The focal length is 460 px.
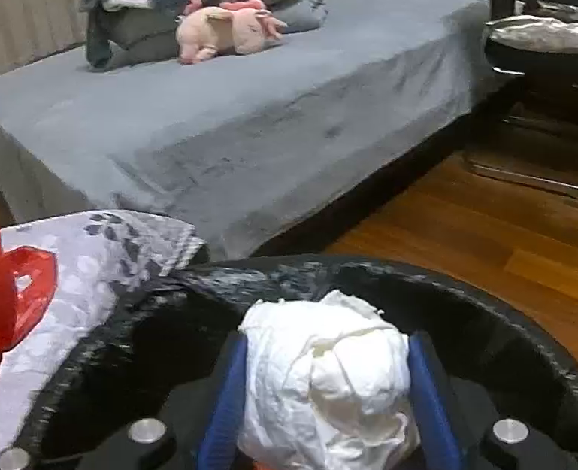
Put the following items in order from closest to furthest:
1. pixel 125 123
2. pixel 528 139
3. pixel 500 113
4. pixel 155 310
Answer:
pixel 155 310 < pixel 125 123 < pixel 528 139 < pixel 500 113

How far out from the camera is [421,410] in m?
0.095

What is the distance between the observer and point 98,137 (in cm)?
78.9

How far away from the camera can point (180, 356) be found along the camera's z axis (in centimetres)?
32.2

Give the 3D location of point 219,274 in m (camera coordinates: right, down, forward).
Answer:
(-0.049, 0.028, 0.327)

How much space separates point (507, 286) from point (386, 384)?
1.021 meters

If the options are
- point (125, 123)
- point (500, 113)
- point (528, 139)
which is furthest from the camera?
point (500, 113)

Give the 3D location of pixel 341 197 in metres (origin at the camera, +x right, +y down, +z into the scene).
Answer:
(0.132, -0.095, 1.155)

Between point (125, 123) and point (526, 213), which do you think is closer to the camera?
point (125, 123)

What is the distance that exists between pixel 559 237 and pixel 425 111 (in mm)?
533

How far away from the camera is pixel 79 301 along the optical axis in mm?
372

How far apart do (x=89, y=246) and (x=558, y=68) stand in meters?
1.235

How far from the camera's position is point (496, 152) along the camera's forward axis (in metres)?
1.478

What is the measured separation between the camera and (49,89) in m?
1.372

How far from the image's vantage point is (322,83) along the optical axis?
1.000 meters

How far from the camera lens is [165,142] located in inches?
30.79

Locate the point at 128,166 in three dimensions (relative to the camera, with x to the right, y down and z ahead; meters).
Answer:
(-0.272, -0.114, 0.742)

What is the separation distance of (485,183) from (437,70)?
1.265 ft

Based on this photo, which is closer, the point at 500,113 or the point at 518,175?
the point at 518,175

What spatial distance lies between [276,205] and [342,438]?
0.886m

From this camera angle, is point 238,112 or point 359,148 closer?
point 238,112

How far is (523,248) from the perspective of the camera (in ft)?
3.567

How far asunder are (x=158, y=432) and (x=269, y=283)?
24.7 cm
